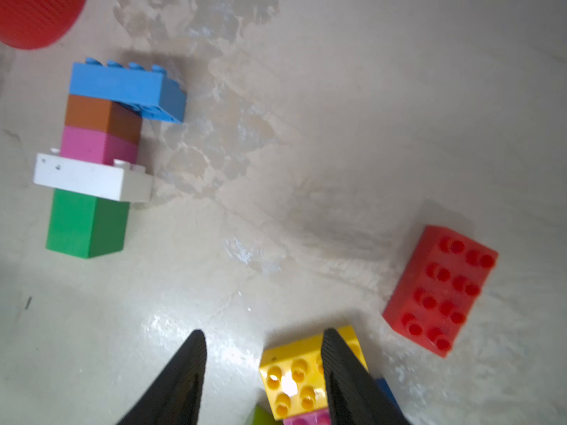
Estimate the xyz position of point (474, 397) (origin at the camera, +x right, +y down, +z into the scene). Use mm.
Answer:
(120, 109, 163)

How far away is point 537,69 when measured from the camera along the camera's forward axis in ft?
0.527

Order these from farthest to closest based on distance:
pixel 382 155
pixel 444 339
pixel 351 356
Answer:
pixel 382 155
pixel 444 339
pixel 351 356

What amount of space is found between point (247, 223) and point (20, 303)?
0.660ft

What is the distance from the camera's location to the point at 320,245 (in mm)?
167

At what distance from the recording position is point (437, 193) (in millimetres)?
163

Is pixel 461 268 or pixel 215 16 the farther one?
pixel 215 16

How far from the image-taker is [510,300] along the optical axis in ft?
0.530

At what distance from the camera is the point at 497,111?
0.162 m

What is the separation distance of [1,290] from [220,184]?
0.205 m

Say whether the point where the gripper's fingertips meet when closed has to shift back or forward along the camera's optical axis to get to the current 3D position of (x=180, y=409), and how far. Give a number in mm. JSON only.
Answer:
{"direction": "back", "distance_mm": 24}

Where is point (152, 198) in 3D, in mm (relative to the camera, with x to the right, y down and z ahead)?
(-100, -10, 174)

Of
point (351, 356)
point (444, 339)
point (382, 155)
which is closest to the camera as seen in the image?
point (351, 356)

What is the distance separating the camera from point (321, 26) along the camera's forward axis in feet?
0.547

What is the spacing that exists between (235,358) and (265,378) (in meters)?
0.033

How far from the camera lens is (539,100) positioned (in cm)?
16.0

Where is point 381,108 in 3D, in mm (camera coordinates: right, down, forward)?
(64, -65, 165)

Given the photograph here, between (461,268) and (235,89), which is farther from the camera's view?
(235,89)

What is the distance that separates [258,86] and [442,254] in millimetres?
154

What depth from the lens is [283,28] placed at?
16.8 cm

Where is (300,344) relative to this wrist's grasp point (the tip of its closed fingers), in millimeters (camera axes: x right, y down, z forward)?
(18, 32, 66)

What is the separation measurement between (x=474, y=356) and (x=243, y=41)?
0.249m

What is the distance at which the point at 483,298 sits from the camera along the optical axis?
0.162 metres

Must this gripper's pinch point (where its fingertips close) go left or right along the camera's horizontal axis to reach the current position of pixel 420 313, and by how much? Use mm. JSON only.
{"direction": "right", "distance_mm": 86}

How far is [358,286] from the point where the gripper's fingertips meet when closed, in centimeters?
9.1

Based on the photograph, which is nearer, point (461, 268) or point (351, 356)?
point (351, 356)

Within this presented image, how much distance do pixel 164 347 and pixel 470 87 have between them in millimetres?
268
